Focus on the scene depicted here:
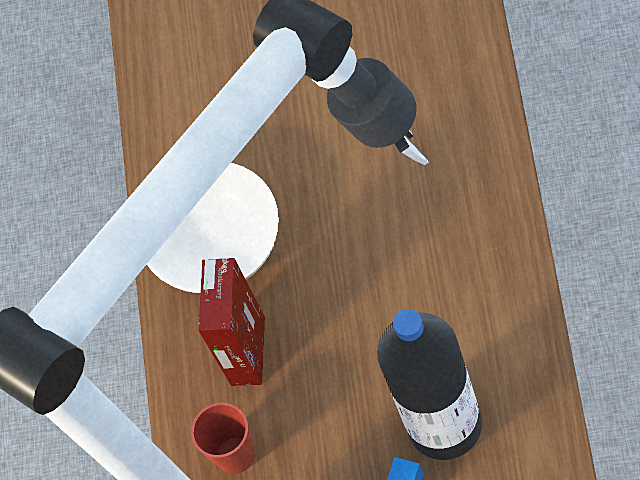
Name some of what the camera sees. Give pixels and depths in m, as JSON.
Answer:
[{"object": "cup", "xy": [224, 437], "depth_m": 2.576}, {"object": "bottle", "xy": [430, 384], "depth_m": 2.319}]

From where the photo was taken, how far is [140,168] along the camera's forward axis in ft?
9.069

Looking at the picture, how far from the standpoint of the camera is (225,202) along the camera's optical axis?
271.1 centimetres

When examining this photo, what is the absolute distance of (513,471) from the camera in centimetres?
250.9

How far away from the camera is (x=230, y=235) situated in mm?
2697

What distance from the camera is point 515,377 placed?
2556mm

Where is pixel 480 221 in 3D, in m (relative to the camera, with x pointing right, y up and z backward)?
(0.195, 0.022, -2.649)

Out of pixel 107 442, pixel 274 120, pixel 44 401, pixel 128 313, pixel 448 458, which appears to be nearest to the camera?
pixel 44 401

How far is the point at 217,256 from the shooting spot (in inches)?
105.82

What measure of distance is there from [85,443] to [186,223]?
764 mm

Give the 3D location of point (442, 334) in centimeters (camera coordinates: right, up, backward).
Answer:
(13.0, -10.0, -231.6)

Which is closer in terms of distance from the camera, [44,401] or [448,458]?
[44,401]

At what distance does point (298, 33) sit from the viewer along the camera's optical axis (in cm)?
205.1

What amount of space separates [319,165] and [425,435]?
42.5 centimetres

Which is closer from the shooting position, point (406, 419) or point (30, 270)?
point (406, 419)

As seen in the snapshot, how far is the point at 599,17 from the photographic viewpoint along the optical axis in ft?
12.381

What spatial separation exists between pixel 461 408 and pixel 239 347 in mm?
270

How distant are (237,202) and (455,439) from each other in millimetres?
438
